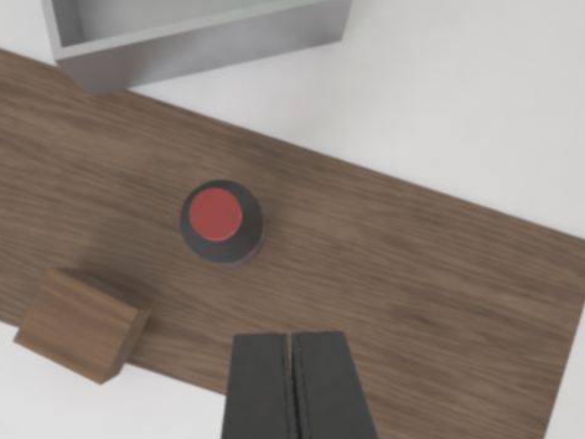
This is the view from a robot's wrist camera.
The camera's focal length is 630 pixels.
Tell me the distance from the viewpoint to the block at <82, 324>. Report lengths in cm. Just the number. 44.4
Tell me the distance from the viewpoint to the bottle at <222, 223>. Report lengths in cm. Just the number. 36.6
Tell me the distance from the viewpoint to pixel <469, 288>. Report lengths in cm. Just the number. 50.8
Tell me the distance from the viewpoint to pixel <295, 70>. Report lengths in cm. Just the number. 52.4
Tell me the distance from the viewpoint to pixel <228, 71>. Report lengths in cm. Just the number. 52.3
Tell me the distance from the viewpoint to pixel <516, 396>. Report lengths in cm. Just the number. 50.0
